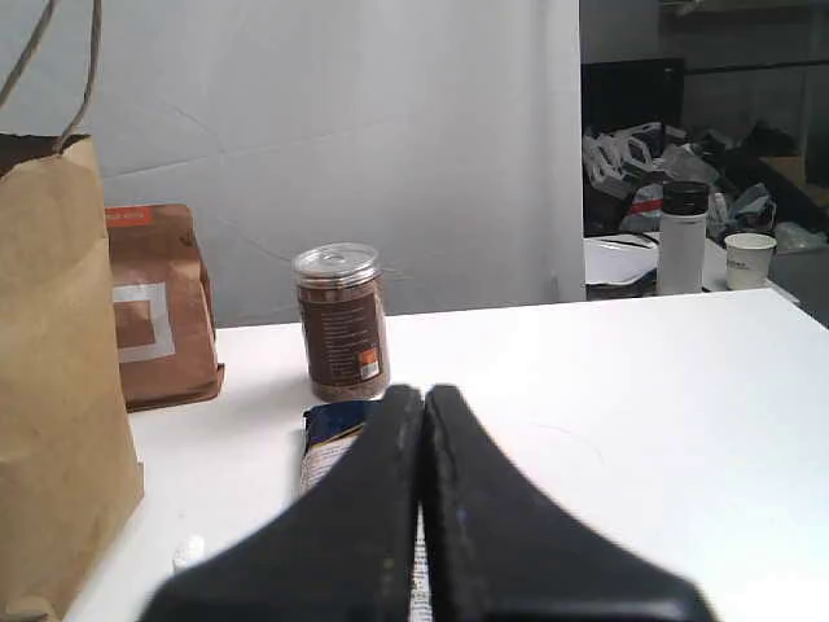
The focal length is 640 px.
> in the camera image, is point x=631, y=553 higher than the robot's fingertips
no
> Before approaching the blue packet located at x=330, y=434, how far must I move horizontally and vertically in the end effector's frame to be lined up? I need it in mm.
left by 60; down by 200
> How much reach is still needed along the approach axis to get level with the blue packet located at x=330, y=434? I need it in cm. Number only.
31.3
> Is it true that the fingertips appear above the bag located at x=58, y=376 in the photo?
no
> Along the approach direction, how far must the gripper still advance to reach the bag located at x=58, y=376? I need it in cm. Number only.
18.8
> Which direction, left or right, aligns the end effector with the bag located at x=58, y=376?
left
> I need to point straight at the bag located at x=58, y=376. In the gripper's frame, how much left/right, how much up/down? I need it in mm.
left by 177; down by 82
